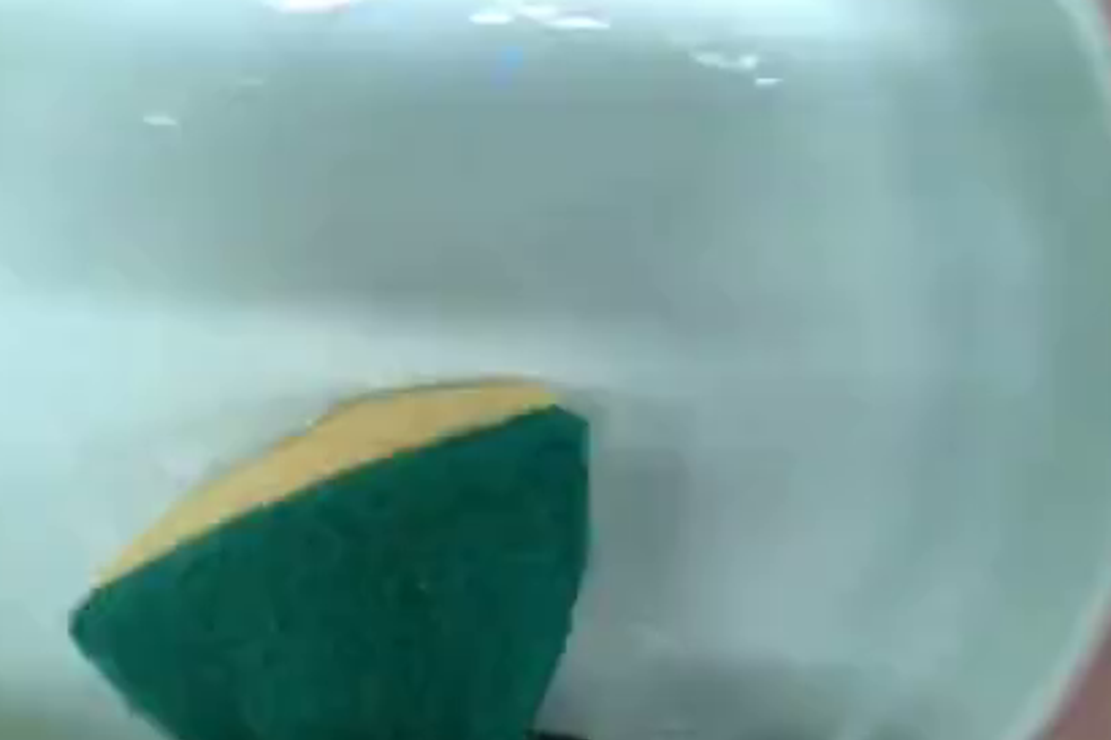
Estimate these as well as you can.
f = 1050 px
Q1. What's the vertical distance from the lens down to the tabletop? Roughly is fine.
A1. It's 0.14 m up.

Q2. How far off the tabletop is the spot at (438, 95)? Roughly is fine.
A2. It's 0.00 m up.

